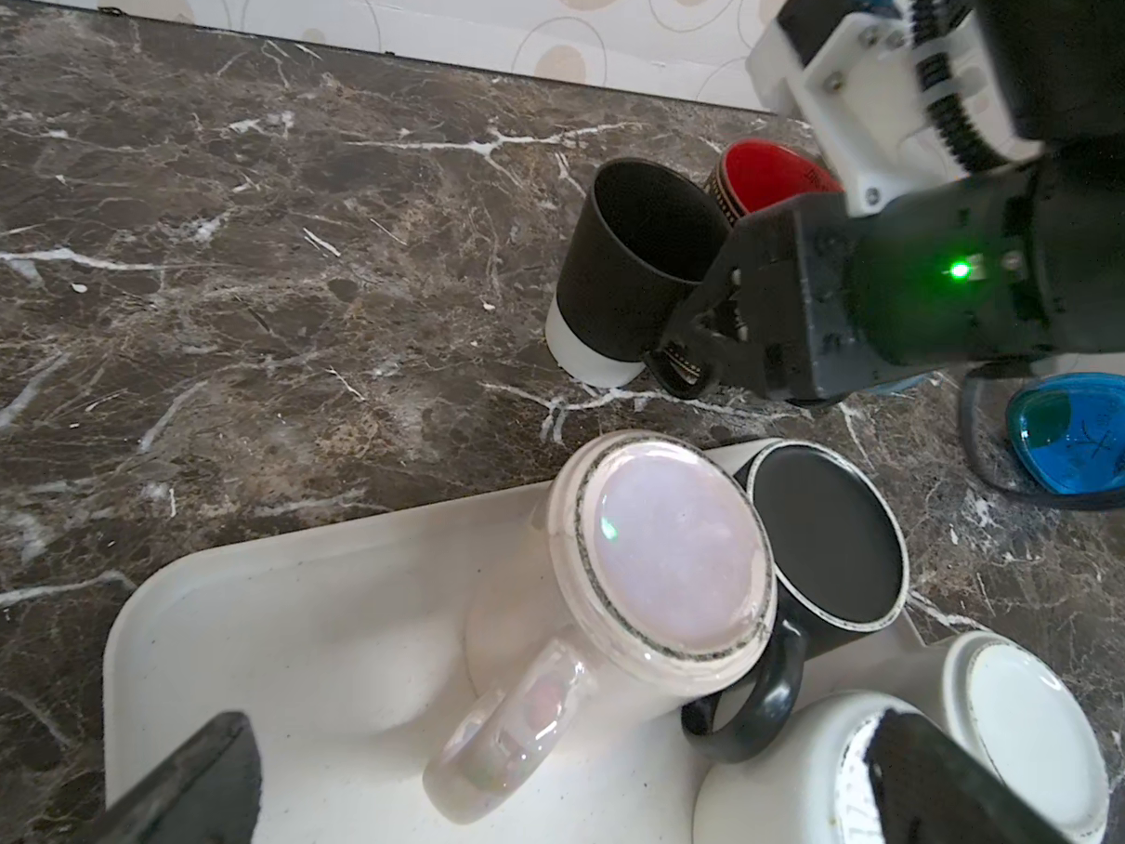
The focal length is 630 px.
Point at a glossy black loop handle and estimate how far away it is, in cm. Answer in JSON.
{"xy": [740, 739], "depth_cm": 23.1}
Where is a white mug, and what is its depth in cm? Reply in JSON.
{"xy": [622, 619], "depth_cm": 18.2}
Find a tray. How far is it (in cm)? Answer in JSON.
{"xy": [301, 631], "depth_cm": 25.5}
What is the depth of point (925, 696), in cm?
26.7
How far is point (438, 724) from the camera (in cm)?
25.6
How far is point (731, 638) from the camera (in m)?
0.192
